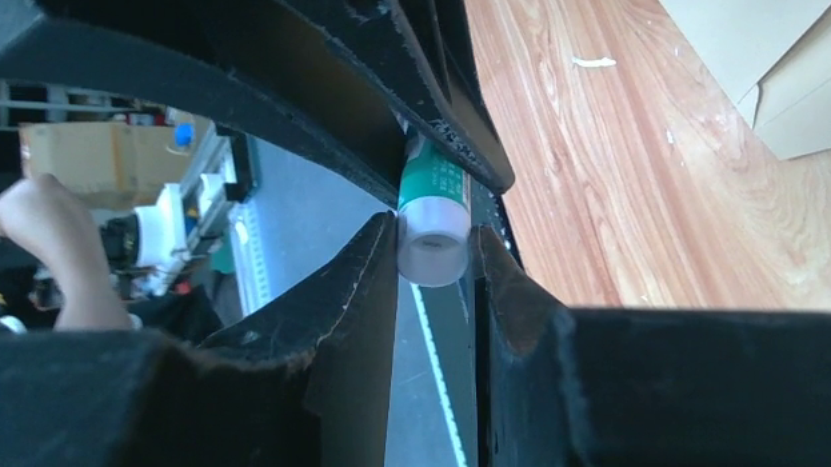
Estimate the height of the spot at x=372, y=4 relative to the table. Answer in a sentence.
It's 8.8 inches up.
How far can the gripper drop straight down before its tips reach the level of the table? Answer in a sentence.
The tips are 7.7 inches up.
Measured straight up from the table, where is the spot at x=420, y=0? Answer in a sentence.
Its height is 7.9 inches.
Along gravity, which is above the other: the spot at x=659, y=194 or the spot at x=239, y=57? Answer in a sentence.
The spot at x=239, y=57 is higher.
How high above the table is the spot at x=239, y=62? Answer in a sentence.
It's 9.6 inches up.
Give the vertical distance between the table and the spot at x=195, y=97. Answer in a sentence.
It's 9.9 inches up.
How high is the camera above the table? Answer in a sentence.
The camera is at 11.2 inches.
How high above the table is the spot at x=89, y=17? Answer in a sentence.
It's 10.7 inches up.
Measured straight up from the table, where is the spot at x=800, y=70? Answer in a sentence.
Its height is 0.0 inches.
